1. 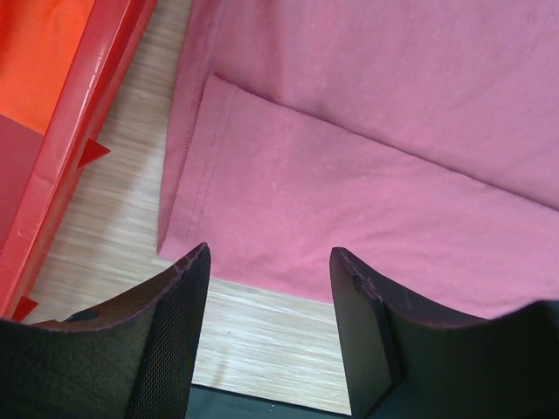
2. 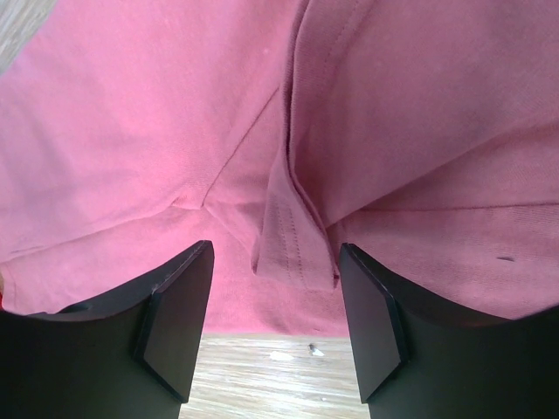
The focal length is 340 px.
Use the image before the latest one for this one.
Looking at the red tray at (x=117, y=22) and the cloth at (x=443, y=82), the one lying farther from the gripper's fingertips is the cloth.
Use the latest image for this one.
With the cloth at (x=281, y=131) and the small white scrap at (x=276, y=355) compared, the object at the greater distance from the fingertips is the small white scrap.
